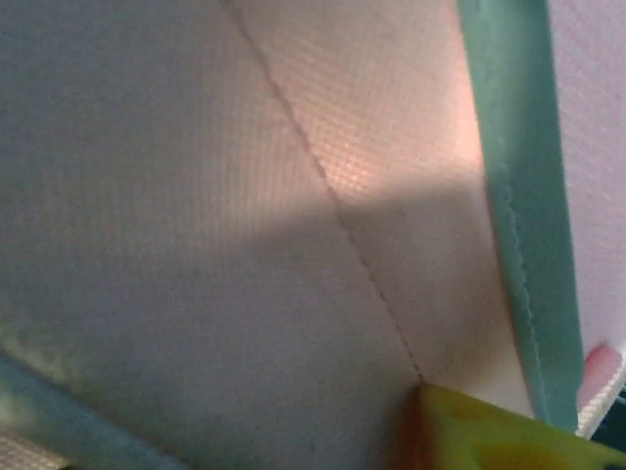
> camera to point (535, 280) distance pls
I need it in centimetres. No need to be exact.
The depth is 10 centimetres.
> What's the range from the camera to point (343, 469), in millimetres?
Roughly 75 millimetres from the viewpoint.
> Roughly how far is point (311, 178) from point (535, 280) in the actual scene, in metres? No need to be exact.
Around 0.06 metres, point to point.
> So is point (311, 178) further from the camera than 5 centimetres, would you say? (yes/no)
Yes
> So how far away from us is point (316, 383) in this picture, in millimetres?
That's 72 millimetres.
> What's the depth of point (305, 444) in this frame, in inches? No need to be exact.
3 inches from the camera.
